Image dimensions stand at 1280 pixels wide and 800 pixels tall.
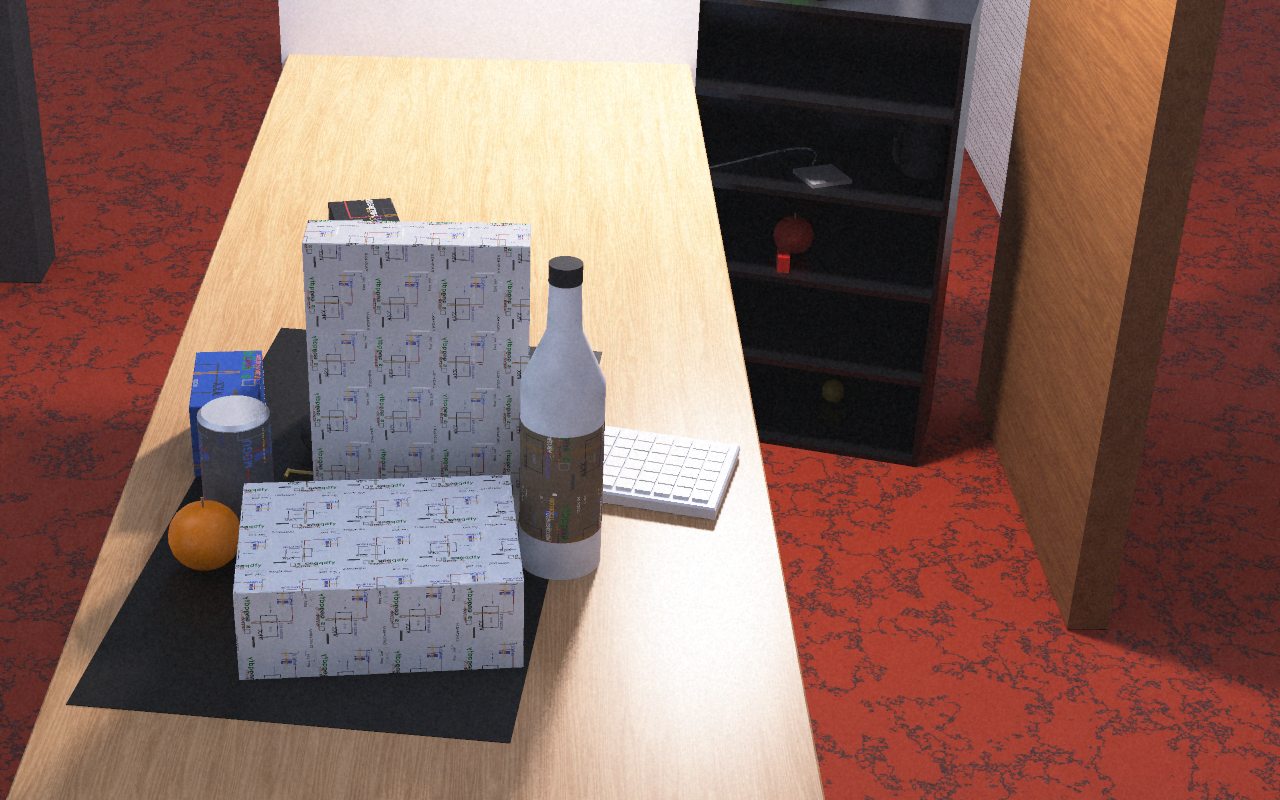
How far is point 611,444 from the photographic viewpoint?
1.95 m

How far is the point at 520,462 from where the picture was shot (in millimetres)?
1740

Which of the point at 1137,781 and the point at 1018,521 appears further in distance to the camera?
the point at 1018,521

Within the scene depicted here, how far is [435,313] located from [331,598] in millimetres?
279

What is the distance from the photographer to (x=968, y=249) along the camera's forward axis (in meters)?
4.35

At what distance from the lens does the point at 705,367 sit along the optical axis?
2.15 metres

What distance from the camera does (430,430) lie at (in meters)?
1.77

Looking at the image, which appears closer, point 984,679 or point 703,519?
point 703,519

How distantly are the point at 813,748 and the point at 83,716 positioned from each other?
0.59 m

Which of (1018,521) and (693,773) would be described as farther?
(1018,521)

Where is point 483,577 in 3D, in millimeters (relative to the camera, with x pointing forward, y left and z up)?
(1608, 130, -148)

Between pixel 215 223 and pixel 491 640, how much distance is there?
9.440 ft

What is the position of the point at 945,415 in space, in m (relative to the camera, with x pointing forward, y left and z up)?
(3.663, -0.580, -0.029)

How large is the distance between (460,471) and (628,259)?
669 mm

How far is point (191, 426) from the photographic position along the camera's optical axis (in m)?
1.87

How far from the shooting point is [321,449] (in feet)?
5.81

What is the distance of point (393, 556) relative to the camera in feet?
5.35

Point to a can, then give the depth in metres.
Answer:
(234, 448), 1.754 metres
